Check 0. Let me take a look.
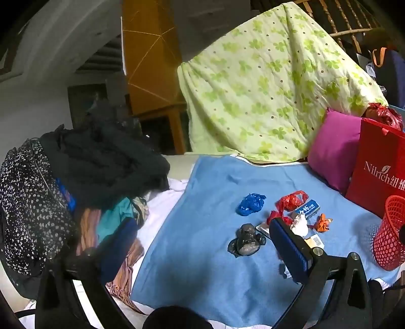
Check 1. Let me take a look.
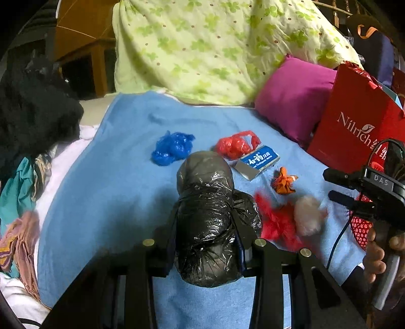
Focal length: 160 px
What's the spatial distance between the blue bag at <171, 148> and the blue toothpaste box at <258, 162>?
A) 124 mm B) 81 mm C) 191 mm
C)
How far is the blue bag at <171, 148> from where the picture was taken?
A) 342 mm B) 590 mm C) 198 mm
A)
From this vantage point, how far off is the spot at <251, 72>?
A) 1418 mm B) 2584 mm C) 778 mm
C)
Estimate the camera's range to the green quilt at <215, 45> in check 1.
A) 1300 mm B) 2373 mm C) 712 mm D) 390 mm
C)
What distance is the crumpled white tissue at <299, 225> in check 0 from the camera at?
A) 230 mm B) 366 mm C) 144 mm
B)
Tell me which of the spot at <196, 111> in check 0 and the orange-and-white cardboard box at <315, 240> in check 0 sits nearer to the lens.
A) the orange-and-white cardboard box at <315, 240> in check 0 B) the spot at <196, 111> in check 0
A)
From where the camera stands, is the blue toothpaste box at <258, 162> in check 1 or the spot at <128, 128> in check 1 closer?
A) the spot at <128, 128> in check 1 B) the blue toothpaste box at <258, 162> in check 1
B)
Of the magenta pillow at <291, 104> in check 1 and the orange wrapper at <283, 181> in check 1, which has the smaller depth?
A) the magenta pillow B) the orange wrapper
B)
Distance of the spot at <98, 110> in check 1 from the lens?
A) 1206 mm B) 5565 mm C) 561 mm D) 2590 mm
C)
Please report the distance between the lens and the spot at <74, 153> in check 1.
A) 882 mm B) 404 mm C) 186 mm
B)
